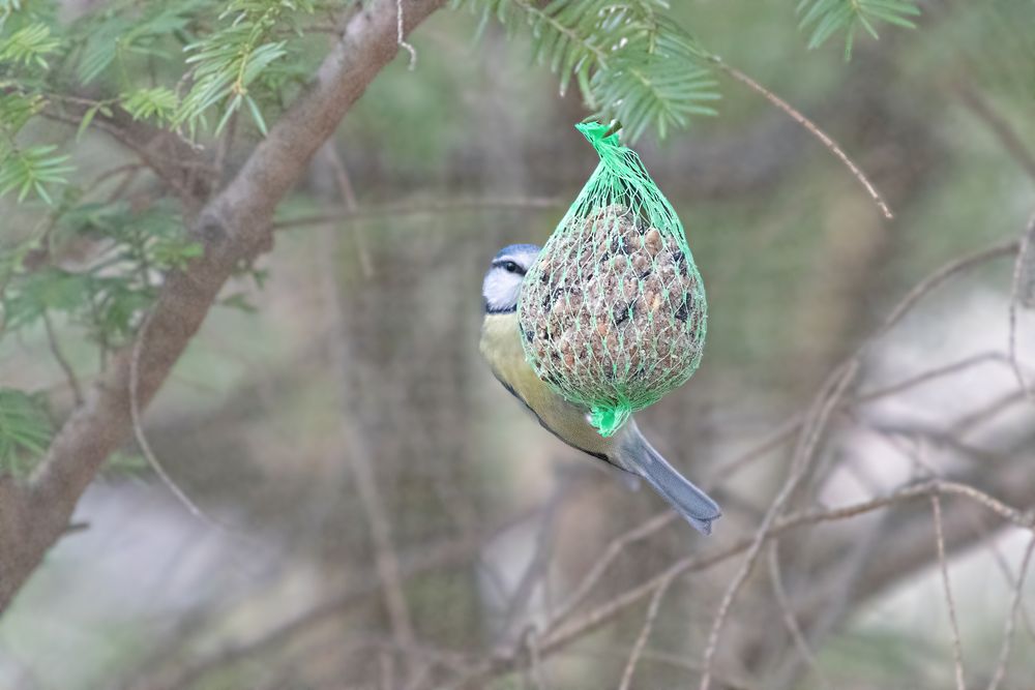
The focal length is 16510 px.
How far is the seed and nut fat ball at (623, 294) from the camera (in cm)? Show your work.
Opposite edges: (611, 204), (611, 407)
Actual size: about 6.3 cm
Size in the image = 407 - 204 = 203 px
Distance from the camera = focal length * actual size / size in the image = 16510 * 6.3 / 203 = 512.4 cm
